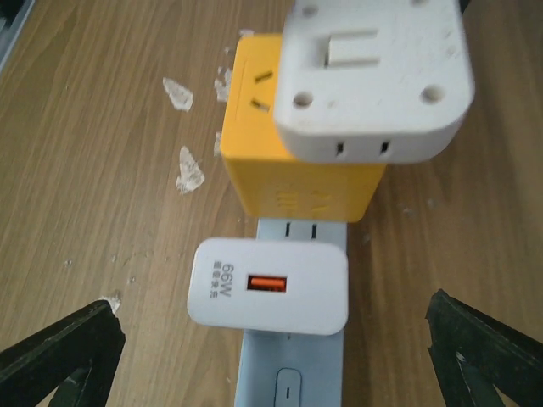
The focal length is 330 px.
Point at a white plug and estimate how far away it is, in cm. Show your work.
Pixel: (274, 286)
Endpoints: (190, 283), (347, 289)
Size in the image = √((347 - 190)² + (289 - 283)²) = 157 px
Real size ≈ 4.9 cm
Depth = focal length × real size / size in the image = 330 × 4.9 / 157 = 10.3 cm
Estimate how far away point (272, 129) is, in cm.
11.6
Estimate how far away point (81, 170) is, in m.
0.22
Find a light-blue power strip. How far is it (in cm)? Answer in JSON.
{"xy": [287, 370], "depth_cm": 13.3}
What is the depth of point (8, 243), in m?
0.20
